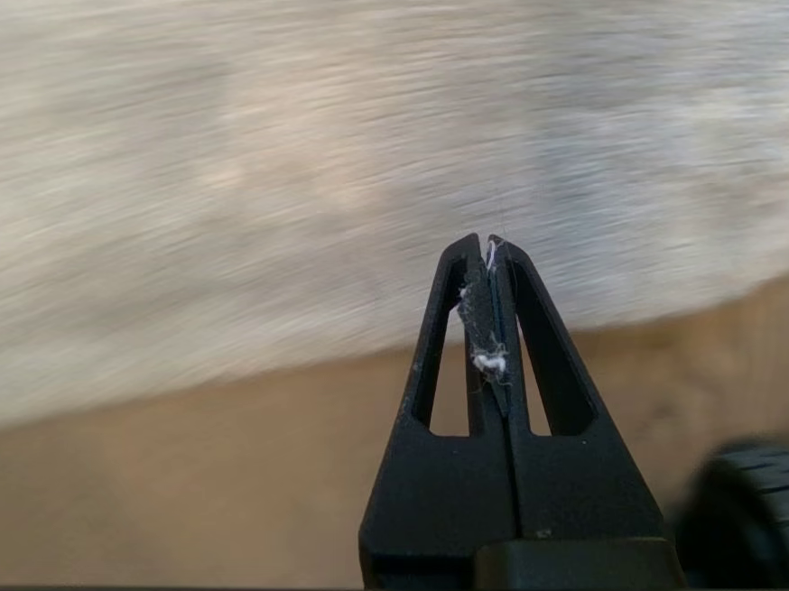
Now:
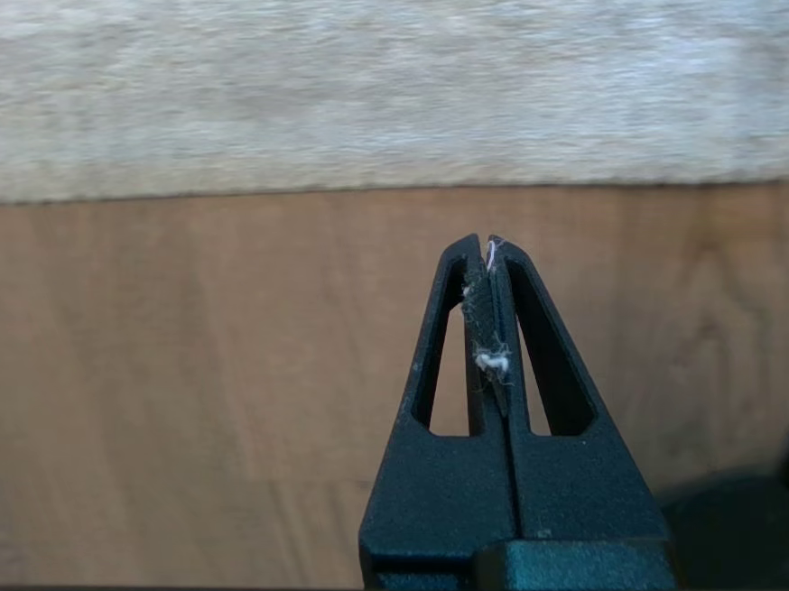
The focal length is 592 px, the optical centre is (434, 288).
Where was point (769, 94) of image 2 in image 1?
[725, 231]
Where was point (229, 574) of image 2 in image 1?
out of view
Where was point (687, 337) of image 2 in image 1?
[643, 421]
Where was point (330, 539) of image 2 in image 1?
out of view
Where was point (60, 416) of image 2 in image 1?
out of view
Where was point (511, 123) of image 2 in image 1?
hidden
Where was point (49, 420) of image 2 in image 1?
out of view
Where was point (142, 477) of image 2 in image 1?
out of view
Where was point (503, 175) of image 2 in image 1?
hidden
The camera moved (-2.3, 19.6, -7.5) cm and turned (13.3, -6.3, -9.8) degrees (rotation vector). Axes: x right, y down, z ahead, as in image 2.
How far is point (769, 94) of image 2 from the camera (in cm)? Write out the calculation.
Same point in image 1: (725, 231)
Lens distortion: small
Corrected for the turn = (725, 231) rotated by (-13.3, 6.3, 9.8) degrees = (810, 430)
Shift in y = 430 - 94 = 336 px
Pixels from centre = 430 - 288 = 142 px
Depth = (focal length * move down - pixels from centre * move ahead) / shift = (592 * 19.6 - 142 * (-7.5)) / 336 = (11603.2 - (-1065)) / 336 = 12668.2 / 336 = 37.7 cm
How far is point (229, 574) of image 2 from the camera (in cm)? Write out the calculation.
Same point in image 1: out of view, so can't triangulate
Depth: about 61.6 cm
